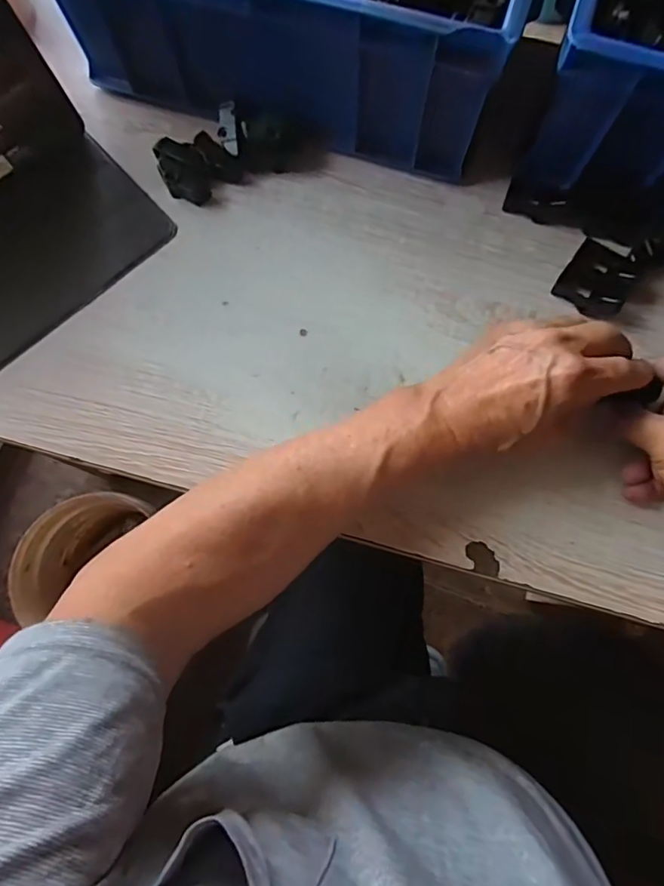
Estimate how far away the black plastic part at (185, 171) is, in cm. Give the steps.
Opposite edges: (164, 136), (201, 206)
Actual span: about 6.4 cm
Apparent span = sqrt((201 - 164)^2 + (206 - 136)^2) = 79 px
Focal length: about 540 px
Depth = focal length * actual span / apparent span = 540 * 6.4 / 79 = 43.7 cm
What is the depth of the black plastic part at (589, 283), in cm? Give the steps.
Opposite edges: (629, 255), (588, 317)
Actual span: about 5.6 cm
Apparent span = sqrt((629 - 588)^2 + (317 - 255)^2) = 74 px
Depth = focal length * actual span / apparent span = 540 * 5.6 / 74 = 40.9 cm
